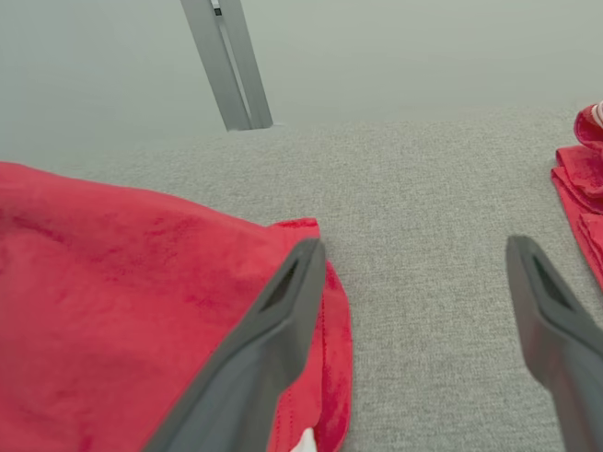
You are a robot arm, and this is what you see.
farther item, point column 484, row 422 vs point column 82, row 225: point column 82, row 225
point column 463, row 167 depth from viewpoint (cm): 30.1
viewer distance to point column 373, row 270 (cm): 23.5
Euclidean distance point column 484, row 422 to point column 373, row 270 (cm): 9.4
